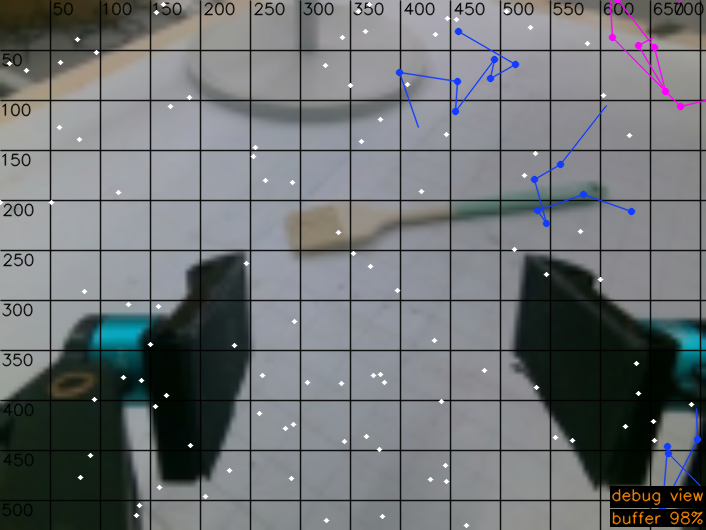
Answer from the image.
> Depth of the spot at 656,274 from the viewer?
26.6 cm
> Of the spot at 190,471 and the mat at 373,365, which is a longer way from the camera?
The mat at 373,365
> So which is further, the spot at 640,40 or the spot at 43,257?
The spot at 640,40
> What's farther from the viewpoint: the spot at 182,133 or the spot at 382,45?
The spot at 382,45
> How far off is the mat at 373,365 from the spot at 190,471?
14.9 cm
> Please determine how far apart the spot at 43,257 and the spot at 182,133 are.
13.1 cm
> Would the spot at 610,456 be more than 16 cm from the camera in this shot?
No
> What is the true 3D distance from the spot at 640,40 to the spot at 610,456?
55.1 cm
